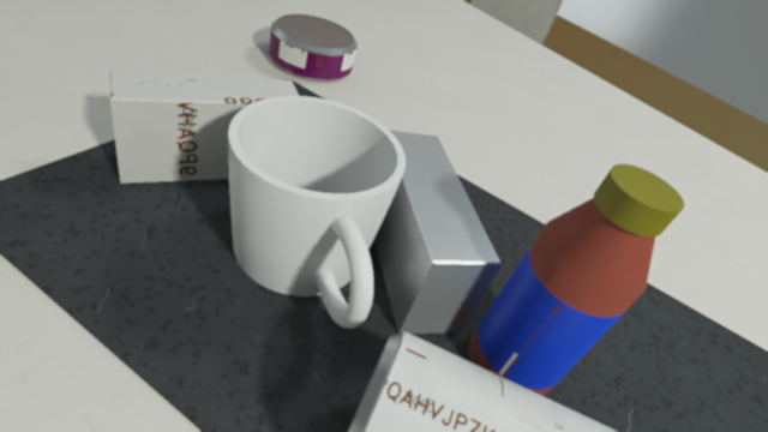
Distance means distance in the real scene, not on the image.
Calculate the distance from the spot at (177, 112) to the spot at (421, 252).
6.4 inches
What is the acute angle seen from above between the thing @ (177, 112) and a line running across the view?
23°
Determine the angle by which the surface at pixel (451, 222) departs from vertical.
90°
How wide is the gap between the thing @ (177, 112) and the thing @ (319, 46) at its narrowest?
4.8 inches
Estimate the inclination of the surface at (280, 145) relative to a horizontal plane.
86°
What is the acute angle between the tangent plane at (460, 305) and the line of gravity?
0°
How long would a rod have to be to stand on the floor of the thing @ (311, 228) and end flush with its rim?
2.9 inches
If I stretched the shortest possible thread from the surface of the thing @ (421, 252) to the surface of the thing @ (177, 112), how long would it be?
2.1 inches
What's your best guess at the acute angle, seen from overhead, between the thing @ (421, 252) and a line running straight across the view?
78°
